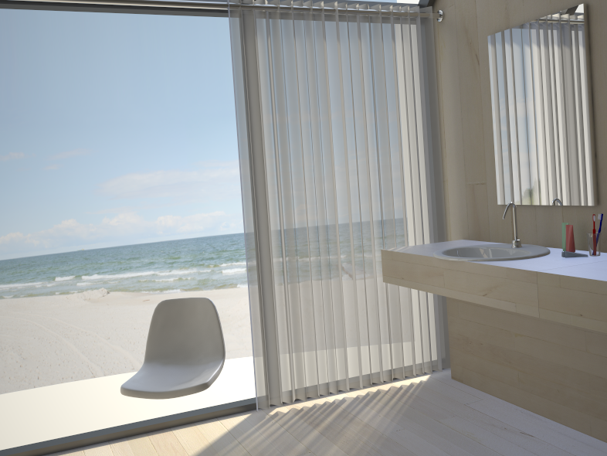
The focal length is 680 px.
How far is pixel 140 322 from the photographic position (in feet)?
44.2

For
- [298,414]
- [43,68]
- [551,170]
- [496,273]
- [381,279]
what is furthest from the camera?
[43,68]

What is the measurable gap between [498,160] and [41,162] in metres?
11.0

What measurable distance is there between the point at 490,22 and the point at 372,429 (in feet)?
6.91

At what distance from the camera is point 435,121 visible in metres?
3.84

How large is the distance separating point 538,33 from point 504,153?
2.02 feet

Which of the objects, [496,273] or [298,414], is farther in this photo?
[298,414]

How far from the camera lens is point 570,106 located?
2.97 metres

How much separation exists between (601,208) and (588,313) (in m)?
0.75

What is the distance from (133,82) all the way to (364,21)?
10.3 metres

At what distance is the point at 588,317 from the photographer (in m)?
2.32

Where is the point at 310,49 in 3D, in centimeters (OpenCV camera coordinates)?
(4, -93, 354)

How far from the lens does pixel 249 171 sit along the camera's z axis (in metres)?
3.43

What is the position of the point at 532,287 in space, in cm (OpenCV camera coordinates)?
(87, 22, 257)

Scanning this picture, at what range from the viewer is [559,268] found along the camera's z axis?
2569mm

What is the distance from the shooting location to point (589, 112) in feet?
9.42

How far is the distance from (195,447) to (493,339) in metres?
1.54

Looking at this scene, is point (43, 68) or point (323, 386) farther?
point (43, 68)

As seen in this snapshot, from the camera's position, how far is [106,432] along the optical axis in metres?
3.35

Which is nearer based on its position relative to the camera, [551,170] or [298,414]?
[551,170]

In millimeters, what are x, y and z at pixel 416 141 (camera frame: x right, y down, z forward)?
(633, -482, 3782)

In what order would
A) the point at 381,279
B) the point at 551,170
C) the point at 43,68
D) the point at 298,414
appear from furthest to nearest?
the point at 43,68
the point at 381,279
the point at 298,414
the point at 551,170

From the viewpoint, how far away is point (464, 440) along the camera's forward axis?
2.99 metres
